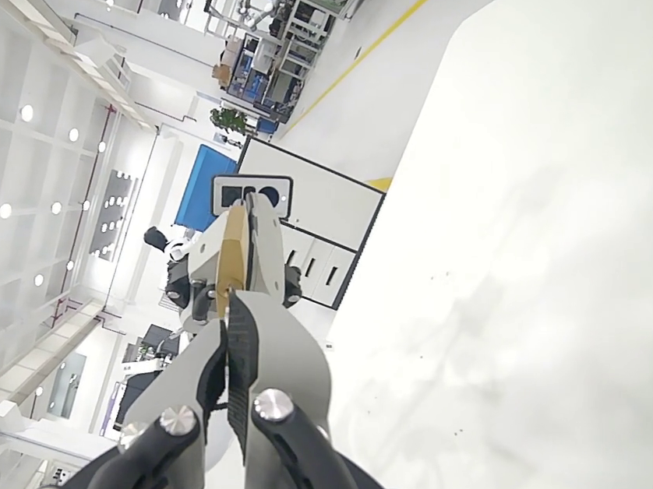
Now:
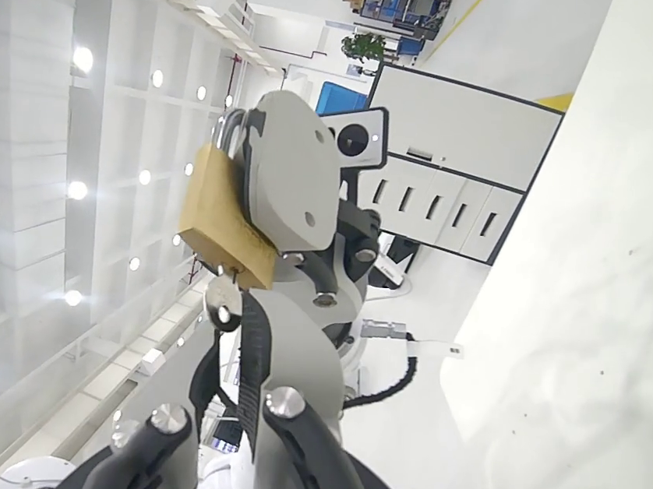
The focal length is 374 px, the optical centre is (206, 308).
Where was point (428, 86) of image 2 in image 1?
[284, 160]
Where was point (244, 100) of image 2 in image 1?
[117, 148]
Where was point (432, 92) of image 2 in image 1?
[287, 166]
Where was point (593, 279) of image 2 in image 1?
[407, 299]
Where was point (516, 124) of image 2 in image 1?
[347, 199]
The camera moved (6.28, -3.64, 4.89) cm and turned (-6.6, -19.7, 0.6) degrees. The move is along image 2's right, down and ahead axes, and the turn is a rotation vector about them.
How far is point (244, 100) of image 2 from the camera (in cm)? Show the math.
In image 1: (117, 148)
Lens distortion: small
Corrected for the turn = (117, 148) rotated by (6.6, 19.7, -0.6) degrees = (244, 99)
Parallax in y = 99 - 100 = -1 px, too small to triangulate
Depth by eye ≈ 622.2 cm
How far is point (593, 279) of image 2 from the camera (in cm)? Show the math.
In image 1: (407, 299)
Lens distortion: too large to triangulate
Depth by eye ≈ 28.0 cm
